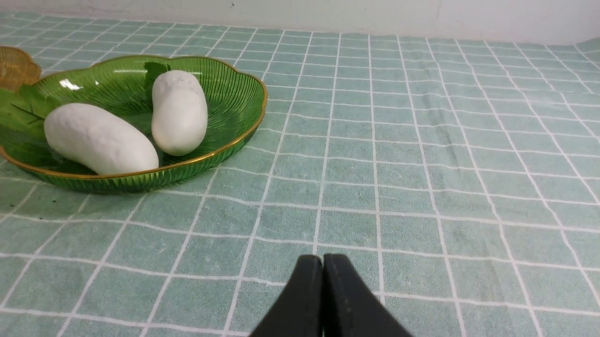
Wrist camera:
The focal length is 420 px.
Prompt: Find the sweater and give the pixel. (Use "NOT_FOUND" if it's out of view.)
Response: NOT_FOUND

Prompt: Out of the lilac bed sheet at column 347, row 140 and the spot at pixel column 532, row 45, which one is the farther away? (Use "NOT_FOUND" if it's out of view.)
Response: NOT_FOUND

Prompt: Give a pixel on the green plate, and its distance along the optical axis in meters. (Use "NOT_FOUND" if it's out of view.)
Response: column 234, row 88, 0.49 meters

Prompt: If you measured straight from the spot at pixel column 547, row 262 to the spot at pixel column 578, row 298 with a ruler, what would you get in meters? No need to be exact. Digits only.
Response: 0.03

